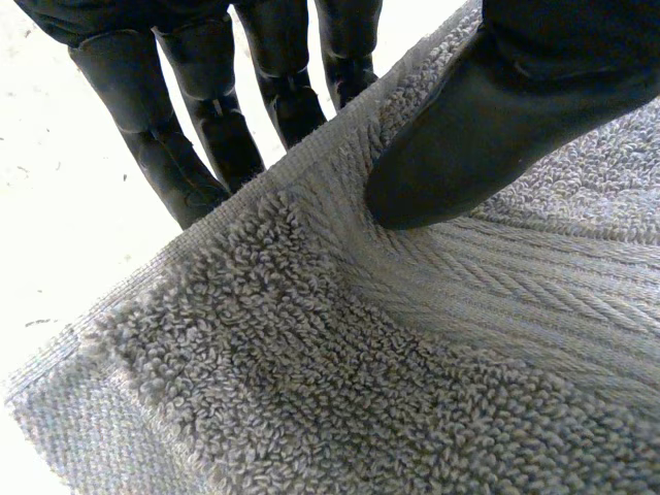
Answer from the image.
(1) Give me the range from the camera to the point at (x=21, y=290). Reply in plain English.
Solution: The depth of the point at (x=21, y=290) is 44.1 centimeters.
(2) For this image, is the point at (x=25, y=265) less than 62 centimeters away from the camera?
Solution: Yes.
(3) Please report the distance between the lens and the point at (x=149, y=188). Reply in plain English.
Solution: The distance from the camera to the point at (x=149, y=188) comes out to 48.8 centimeters.
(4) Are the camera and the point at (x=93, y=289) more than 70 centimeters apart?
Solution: No.
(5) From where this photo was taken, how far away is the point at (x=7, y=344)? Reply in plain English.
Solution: The camera sees the point at (x=7, y=344) at a depth of 44.3 centimeters.
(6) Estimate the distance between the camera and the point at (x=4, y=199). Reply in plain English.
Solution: The point at (x=4, y=199) sits 42.1 centimeters from the camera.
